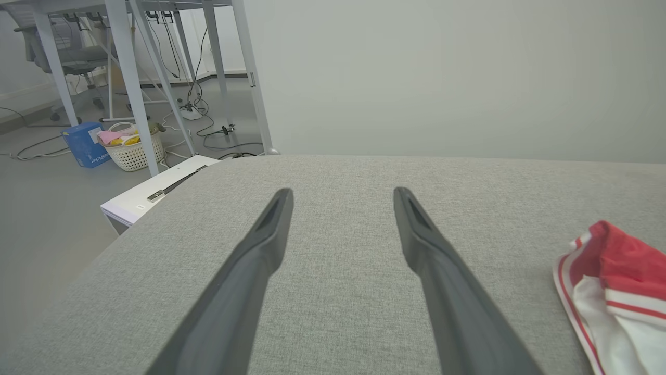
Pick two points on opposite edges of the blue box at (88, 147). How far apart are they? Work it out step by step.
True span: about 22.4 cm
Edges: (79, 124), (95, 165)
Span in pixels = sqrt((95 - 79)^2 + (165 - 124)^2) = 44 px
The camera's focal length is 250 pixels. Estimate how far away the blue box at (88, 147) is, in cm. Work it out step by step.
Distance = focal length * true span / span in pixels = 250 * 22.4 / 44 = 127.3 cm
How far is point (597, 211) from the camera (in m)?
0.275
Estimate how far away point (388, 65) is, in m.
0.562
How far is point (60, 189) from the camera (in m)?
1.188
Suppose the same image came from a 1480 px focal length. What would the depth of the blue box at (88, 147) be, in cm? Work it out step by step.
Distance = focal length * true span / span in pixels = 1480 * 22.4 / 44 = 753.5 cm
